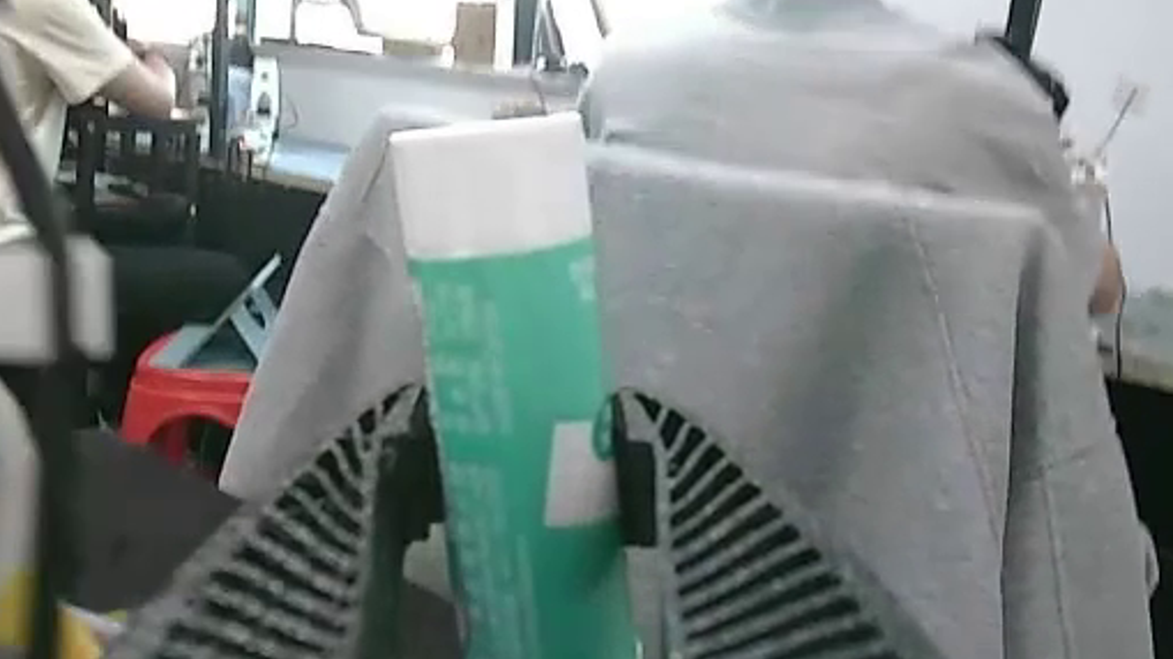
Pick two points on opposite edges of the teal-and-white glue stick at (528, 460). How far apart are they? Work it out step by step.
Physical size ≈ 1.9 cm
Opposite edges: (442, 470), (610, 451)
Size in the image = sqrt((610 - 442)^2 + (470 - 451)^2) = 169 px
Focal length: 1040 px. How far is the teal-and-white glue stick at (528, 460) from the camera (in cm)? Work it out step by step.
Distance = focal length * physical size / size in the image = 1040 * 1.9 / 169 = 11.7 cm
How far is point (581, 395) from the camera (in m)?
0.119
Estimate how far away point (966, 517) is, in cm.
49.6
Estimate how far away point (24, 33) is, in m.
1.544
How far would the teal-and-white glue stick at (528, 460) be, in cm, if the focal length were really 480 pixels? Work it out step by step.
Distance = focal length * physical size / size in the image = 480 * 1.9 / 169 = 5.4 cm
